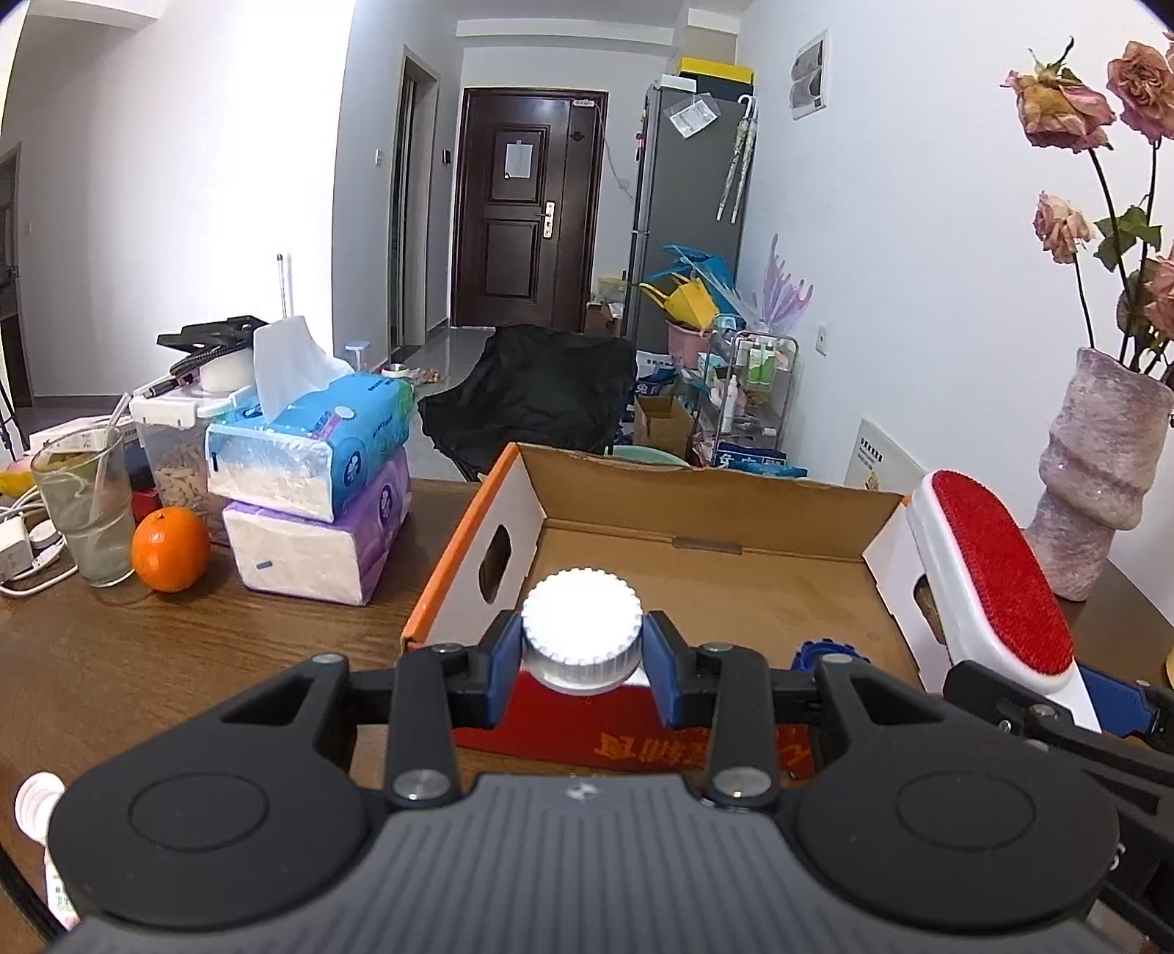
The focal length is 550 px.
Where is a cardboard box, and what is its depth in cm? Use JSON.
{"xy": [662, 419], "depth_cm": 213.3}
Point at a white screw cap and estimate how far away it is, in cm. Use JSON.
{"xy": [580, 617], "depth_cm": 14.6}
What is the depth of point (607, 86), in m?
3.461
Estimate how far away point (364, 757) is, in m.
0.233
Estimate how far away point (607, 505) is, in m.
0.426
